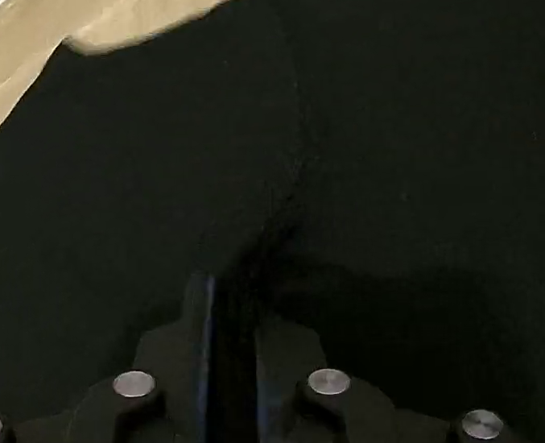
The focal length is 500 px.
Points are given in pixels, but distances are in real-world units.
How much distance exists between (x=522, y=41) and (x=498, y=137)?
1.25 inches

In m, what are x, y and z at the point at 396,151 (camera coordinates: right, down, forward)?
(0.034, -0.018, 0.131)

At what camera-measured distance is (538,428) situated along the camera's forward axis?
91 mm

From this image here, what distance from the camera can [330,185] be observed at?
0.14 m

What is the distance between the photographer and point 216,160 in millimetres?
158

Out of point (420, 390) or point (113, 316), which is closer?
point (420, 390)

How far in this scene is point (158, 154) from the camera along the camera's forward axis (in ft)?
0.56

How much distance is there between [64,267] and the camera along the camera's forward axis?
0.17 meters

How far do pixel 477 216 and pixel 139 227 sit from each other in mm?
104

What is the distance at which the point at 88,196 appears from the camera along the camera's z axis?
0.18m

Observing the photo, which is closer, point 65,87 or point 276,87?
point 276,87

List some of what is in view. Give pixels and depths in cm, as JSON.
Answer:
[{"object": "pants", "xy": [472, 105], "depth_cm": 12.5}]

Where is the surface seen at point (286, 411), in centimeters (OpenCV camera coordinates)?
(0.3, 3.3, 8.3)

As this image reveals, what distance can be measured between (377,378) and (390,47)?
0.10 metres

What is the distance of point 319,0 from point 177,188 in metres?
0.08

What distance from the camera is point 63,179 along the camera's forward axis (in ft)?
0.61

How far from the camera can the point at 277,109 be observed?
0.510ft

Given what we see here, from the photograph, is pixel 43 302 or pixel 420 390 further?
pixel 43 302
